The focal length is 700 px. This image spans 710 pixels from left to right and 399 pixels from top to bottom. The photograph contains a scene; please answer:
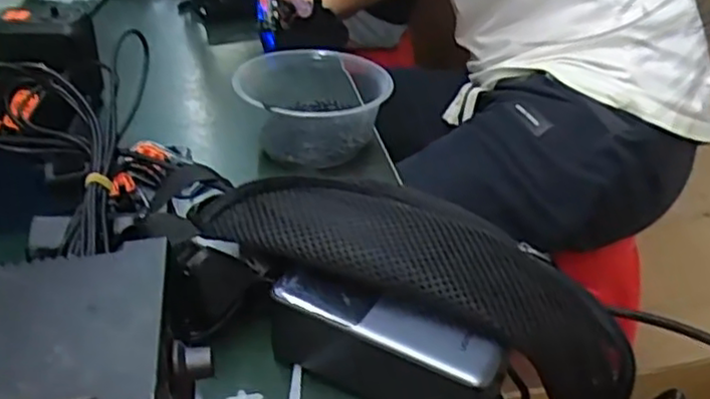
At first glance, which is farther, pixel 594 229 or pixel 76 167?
pixel 594 229

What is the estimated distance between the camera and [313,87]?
0.654 meters

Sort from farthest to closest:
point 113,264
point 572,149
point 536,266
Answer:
point 572,149 > point 536,266 > point 113,264

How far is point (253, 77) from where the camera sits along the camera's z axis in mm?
629

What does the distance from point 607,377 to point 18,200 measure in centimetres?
40.6

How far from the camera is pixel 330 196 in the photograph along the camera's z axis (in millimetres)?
420

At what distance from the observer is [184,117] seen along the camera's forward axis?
0.662 meters

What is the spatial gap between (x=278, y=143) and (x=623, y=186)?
44.3 centimetres

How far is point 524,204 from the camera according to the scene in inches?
30.89

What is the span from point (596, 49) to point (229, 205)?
591mm

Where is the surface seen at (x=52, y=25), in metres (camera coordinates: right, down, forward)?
(-0.274, -0.158, 0.630)

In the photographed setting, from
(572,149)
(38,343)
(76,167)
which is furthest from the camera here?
(572,149)

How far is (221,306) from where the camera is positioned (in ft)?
1.353

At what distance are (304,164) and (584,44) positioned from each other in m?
0.438

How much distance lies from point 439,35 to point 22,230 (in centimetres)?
134.5

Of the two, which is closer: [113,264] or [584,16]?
[113,264]

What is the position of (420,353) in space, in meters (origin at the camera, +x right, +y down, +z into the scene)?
(0.033, 0.079, 0.358)

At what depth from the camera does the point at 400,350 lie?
360mm

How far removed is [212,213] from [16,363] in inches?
5.69

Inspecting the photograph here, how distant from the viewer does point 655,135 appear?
81.1cm

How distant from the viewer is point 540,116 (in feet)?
2.667

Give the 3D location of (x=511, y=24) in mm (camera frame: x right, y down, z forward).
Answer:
(207, -231, 918)
